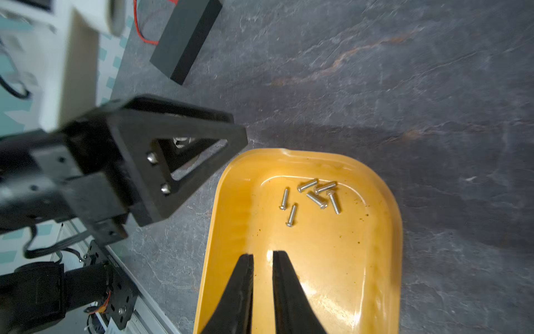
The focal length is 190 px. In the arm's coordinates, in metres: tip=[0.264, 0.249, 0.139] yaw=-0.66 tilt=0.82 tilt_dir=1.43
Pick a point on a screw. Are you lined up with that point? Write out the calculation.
Screw: pixel (321, 203)
Where the gripper would land if lowered vertically: (318, 236)
Gap right in the image ~ 0.005 m
Gap up in the image ~ 0.033 m
Image right, in the arm's axes = (cos(yaw), sin(yaw)) = (cos(-0.66), sin(-0.66)) = (0.790, -0.613)
Image up, in the arm's axes = (-sin(yaw), cos(yaw)) = (0.613, 0.790)
Move = gap right * image right + gap up * image up = 0.005 * (0.790, -0.613) + 0.033 * (0.613, 0.790) = (0.024, 0.023) m
New position = tip + move = (0.264, 0.249) + (0.024, 0.023) = (0.288, 0.272) m
Distance to move = sqrt(0.024**2 + 0.023**2) = 0.033 m
Lined up (within 0.02 m)? 0.033 >= 0.02, so no
